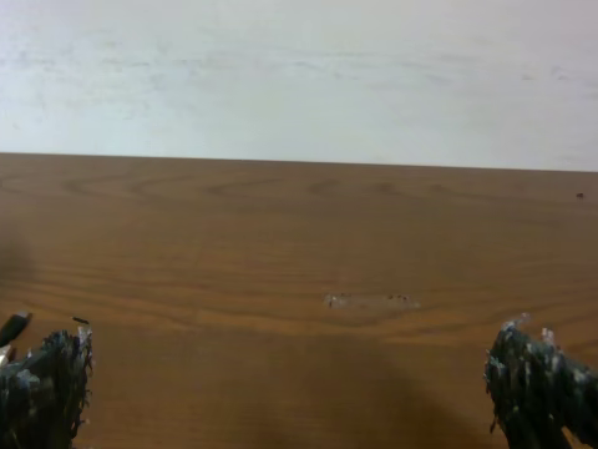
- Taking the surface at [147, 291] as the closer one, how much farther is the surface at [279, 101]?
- about 21.3 centimeters
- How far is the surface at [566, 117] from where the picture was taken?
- about 57.7 centimeters
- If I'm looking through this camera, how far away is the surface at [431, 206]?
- about 51.5 centimeters
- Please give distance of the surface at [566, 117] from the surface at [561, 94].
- about 3.6 centimeters
